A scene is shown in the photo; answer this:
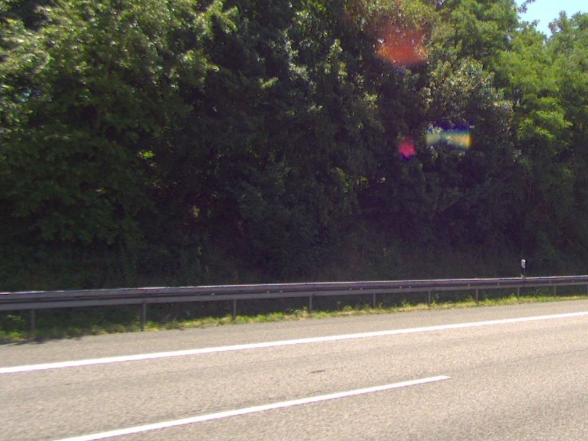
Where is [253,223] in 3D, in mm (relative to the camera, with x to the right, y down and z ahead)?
(-1118, 94, 19066)

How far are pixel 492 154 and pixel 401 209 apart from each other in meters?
4.35

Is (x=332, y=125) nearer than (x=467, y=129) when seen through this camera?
Yes

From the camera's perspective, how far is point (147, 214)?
65.8ft

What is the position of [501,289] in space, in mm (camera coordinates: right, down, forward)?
(7524, 2395, 21728)

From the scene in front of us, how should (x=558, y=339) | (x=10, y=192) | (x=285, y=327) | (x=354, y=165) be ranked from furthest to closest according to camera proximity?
(x=354, y=165), (x=10, y=192), (x=285, y=327), (x=558, y=339)

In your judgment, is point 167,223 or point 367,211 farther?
point 367,211

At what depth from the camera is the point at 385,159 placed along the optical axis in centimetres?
2301

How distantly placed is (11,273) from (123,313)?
2.81 meters

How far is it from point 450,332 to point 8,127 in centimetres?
1200

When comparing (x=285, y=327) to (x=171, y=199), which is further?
(x=171, y=199)

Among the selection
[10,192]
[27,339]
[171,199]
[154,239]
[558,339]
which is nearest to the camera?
[558,339]

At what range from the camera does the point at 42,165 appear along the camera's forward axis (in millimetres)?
16658

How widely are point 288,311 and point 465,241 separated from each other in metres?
11.2

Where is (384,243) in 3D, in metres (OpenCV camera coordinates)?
(3.39, 0.82, 23.07)

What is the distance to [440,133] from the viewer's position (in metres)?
22.6

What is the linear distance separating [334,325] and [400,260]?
9.72m

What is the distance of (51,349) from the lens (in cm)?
1025

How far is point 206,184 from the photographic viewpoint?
67.3ft

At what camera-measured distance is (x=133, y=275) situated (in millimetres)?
17380

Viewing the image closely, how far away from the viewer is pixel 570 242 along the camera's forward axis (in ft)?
98.4

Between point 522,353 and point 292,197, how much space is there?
11.5m

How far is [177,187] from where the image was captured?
22.3m
